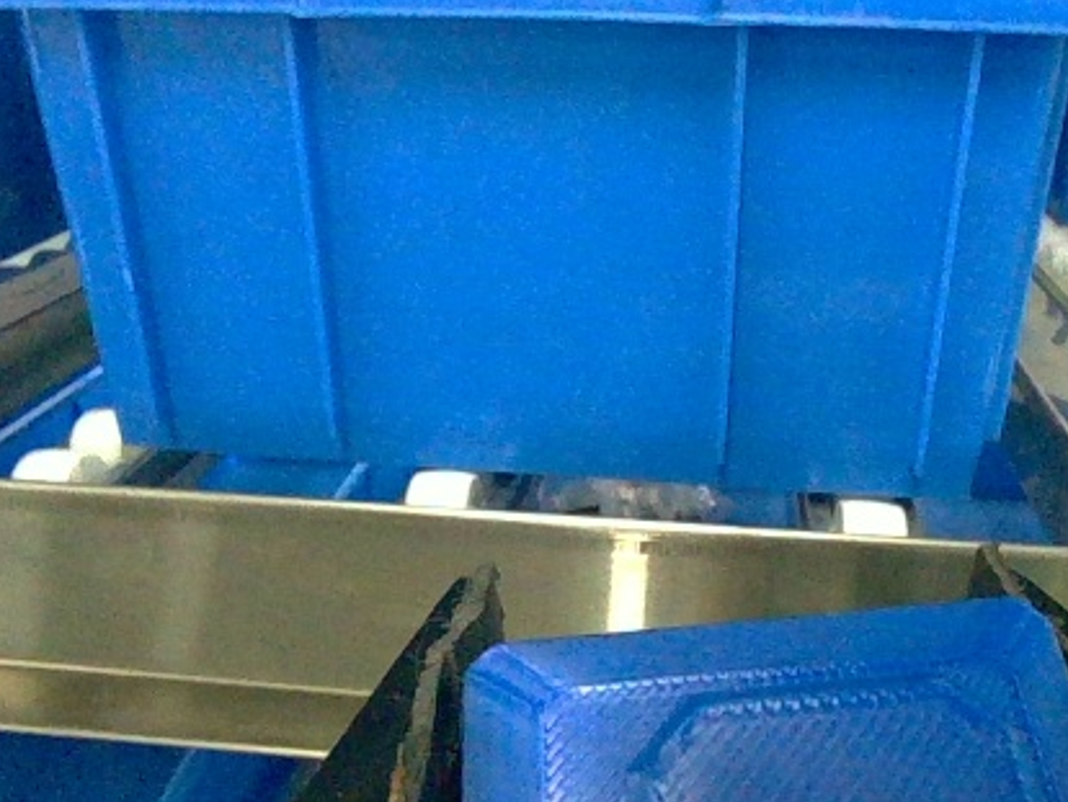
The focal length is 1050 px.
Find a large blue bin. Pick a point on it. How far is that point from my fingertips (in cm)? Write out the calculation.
Where the fingertips would meet: pixel (733, 618), depth ≈ 10.0 cm
Large blue bin: pixel (496, 215), depth ≈ 32.3 cm
Forward = object depth - fingertip depth = 32.3 - 10.0 = 22.3 cm
Right of the fingertips ≈ -5.4 cm
Down from the fingertips ≈ -7.4 cm
Total distance = √(forward² + right² + down²) = √(22.3² + (-5.4)² + (-7.4)²) = 24.1 cm
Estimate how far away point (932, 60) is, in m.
0.291
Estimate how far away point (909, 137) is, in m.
0.301
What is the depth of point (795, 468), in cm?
35.1
